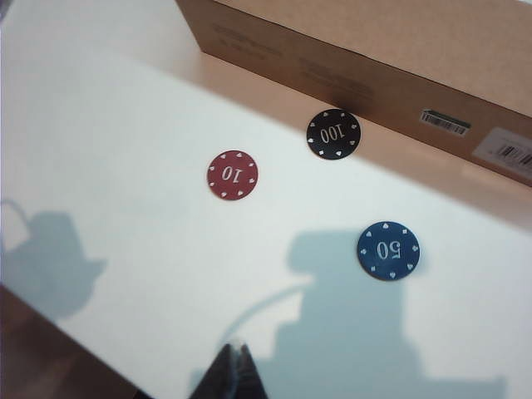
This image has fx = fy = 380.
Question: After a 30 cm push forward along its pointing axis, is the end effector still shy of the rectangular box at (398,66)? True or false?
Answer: false

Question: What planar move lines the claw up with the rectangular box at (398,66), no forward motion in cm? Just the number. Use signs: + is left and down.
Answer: [-7.5, -3.5]

